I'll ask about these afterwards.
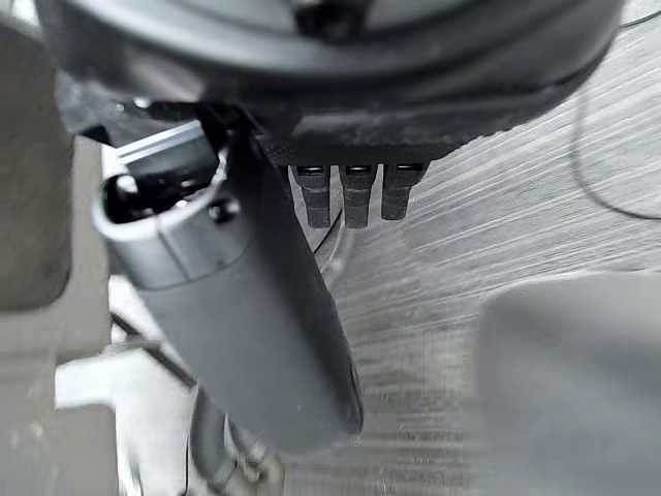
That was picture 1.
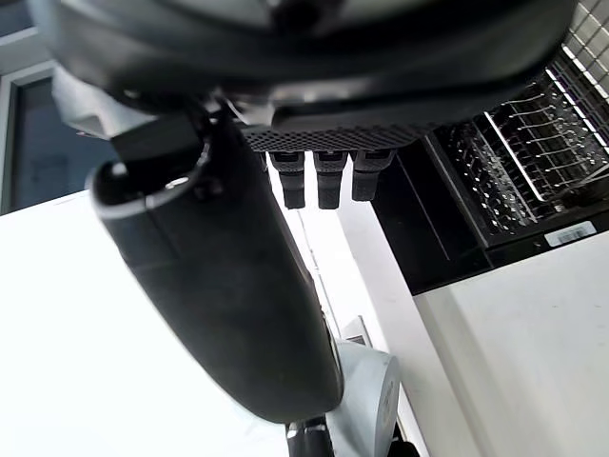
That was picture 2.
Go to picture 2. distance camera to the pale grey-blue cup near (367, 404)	18.3 cm
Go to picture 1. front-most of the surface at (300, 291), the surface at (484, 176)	The surface at (300, 291)
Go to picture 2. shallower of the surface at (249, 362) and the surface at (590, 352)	The surface at (249, 362)
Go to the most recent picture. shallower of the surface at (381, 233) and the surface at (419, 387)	The surface at (419, 387)
